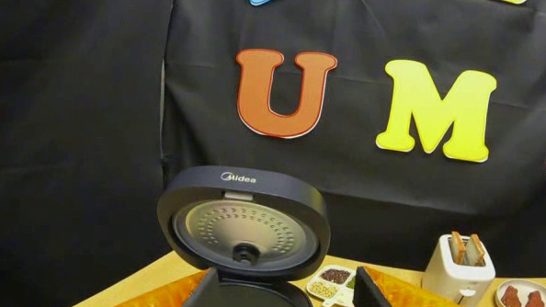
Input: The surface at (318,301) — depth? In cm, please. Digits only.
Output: 53.5
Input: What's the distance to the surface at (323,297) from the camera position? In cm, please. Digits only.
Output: 54.3
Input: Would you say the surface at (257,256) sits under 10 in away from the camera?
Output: Nope
